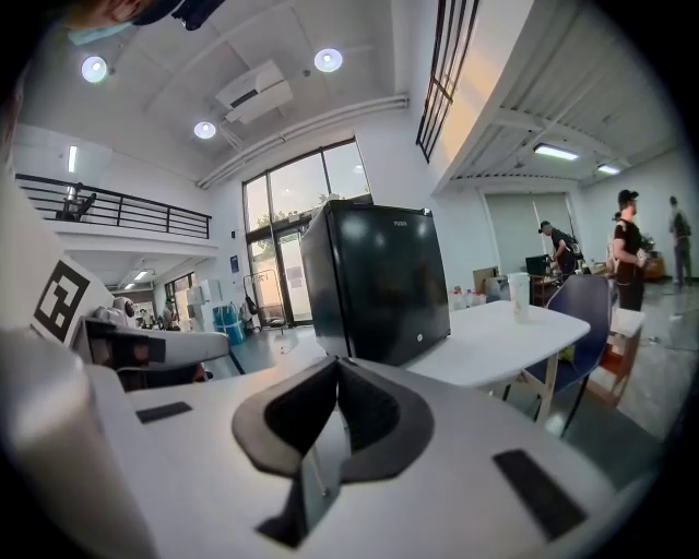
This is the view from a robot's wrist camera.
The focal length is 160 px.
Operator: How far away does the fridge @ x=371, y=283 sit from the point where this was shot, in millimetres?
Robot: approx. 410 mm
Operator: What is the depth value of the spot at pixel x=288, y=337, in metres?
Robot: approx. 3.341 m
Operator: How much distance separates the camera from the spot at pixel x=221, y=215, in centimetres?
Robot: approx. 412.7 cm
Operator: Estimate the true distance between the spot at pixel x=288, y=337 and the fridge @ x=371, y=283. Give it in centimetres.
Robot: approx. 342.0 cm
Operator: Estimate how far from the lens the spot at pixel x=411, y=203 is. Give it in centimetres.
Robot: approx. 313.8 cm
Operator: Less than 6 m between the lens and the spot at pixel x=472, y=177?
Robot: yes
